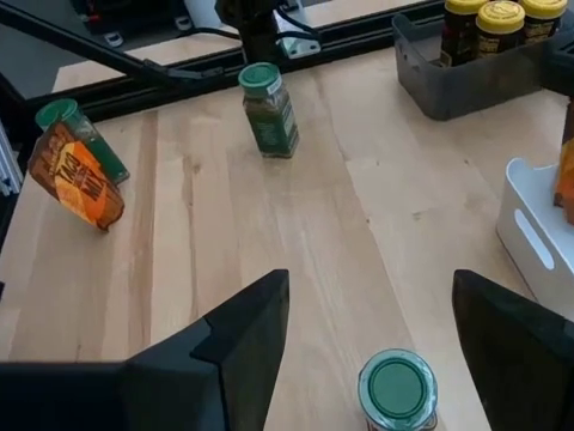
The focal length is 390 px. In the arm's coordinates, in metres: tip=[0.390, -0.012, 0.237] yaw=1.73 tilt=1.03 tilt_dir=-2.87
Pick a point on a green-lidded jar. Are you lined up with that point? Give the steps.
Green-lidded jar: at (397, 381)
Going straight down, the gripper lands at: (395, 398)
Error right in the picture ≈ 0.003 m
Error up in the picture ≈ 0.010 m
Picture right, in the arm's axes = (cos(yaw), sin(yaw)) = (cos(1.73), sin(1.73)) = (-0.159, 0.987)
Picture up, in the arm's axes = (-sin(yaw), cos(yaw)) = (-0.987, -0.159)
Move = error right × picture right + error up × picture up = 0.003 × (-0.159, 0.987) + 0.010 × (-0.987, -0.159) = (-0.010, 0.001) m
Goal = tip + move = (0.390, -0.012) + (-0.010, 0.001) = (0.380, -0.011) m
Length of the move = √((-0.010)² + 0.001²) = 0.010 m
Lined up (within 0.02 m)? 0.010 < 0.02, so yes
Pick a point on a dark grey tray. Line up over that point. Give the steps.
Dark grey tray: at (456, 90)
Going straight down, the gripper lands at: (395, 398)
Error right in the picture ≈ 0.098 m
Error up in the picture ≈ 0.342 m
Picture right, in the arm's axes = (cos(yaw), sin(yaw)) = (cos(1.73), sin(1.73)) = (-0.159, 0.987)
Picture up, in the arm's axes = (-sin(yaw), cos(yaw)) = (-0.987, -0.159)
Move = error right × picture right + error up × picture up = 0.098 × (-0.159, 0.987) + 0.342 × (-0.987, -0.159) = (-0.353, 0.042) m
Goal = tip + move = (0.390, -0.012) + (-0.353, 0.042) = (0.037, 0.030) m
Length of the move = √((-0.353)² + 0.042²) = 0.355 m
Lined up already (within 0.02 m)? 0.355 ≥ 0.02, so no
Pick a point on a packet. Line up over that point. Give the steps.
Packet: at (65, 168)
Going straight down, the gripper lands at: (395, 398)
Error right in the picture ≈ -0.320 m
Error up in the picture ≈ 0.232 m
Picture right, in the arm's axes = (cos(yaw), sin(yaw)) = (cos(1.73), sin(1.73)) = (-0.159, 0.987)
Picture up, in the arm's axes = (-sin(yaw), cos(yaw)) = (-0.987, -0.159)
Move = error right × picture right + error up × picture up = -0.320 × (-0.159, 0.987) + 0.232 × (-0.987, -0.159) = (-0.178, -0.353) m
Goal = tip + move = (0.390, -0.012) + (-0.178, -0.353) = (0.212, -0.365) m
Length of the move = √((-0.178)² + (-0.353)²) = 0.395 m
Lined up already (within 0.02 m)? 0.395 ≥ 0.02, so no
